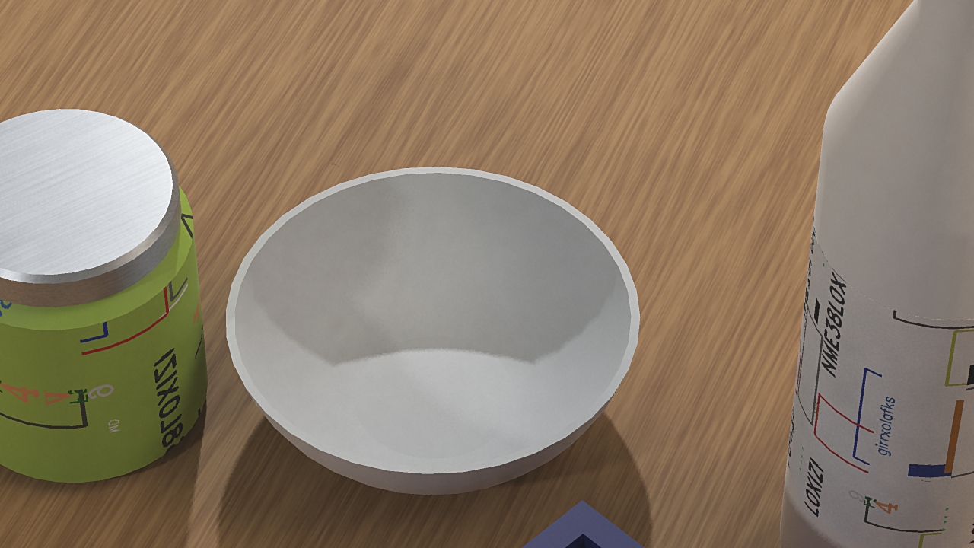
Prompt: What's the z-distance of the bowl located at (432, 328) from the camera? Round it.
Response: Around 112 centimetres

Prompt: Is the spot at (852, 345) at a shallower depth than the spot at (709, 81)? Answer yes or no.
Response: Yes

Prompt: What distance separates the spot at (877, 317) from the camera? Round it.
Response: Around 94 centimetres

